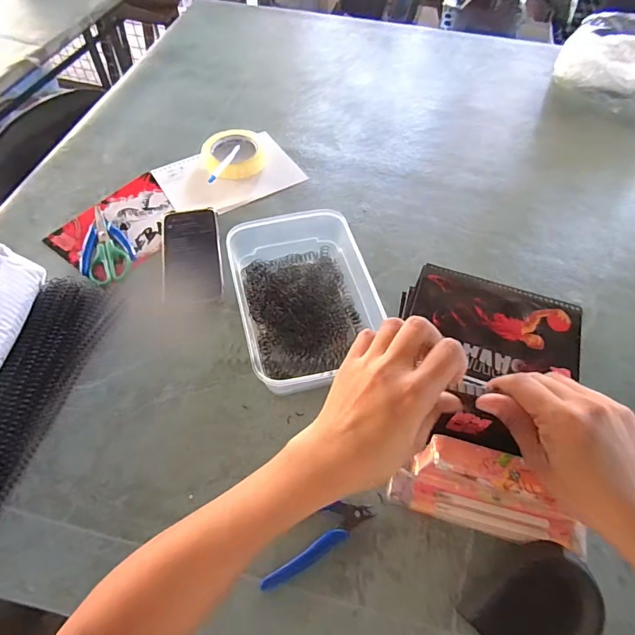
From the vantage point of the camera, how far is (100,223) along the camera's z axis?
2.083 ft

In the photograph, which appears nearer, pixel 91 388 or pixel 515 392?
pixel 515 392

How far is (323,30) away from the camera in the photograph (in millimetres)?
1037

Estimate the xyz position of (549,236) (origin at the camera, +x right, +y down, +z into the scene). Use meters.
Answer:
(0.359, -0.126, 0.653)

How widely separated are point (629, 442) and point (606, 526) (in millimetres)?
53

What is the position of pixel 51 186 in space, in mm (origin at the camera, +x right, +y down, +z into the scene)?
(-432, -213, 688)

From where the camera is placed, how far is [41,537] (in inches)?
16.02

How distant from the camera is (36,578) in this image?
38.8cm

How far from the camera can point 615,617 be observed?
1.246 feet

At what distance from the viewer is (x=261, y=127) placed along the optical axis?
0.802 m

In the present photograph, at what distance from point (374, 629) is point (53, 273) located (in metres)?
0.554

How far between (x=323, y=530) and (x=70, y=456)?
0.278 metres

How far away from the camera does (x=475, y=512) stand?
411 millimetres

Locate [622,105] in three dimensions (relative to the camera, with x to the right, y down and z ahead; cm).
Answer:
(59.2, -41.1, 82.2)

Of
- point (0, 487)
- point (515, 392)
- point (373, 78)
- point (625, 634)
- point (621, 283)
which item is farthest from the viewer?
point (373, 78)

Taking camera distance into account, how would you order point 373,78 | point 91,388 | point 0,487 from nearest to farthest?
point 0,487
point 91,388
point 373,78

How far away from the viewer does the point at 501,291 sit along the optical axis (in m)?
0.541

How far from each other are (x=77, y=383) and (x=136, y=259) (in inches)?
7.44

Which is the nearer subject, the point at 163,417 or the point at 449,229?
the point at 163,417

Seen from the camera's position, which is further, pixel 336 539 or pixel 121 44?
pixel 121 44

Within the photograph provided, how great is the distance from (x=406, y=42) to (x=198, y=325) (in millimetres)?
916

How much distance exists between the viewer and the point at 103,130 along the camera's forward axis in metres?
0.777

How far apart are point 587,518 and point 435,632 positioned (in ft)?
0.683
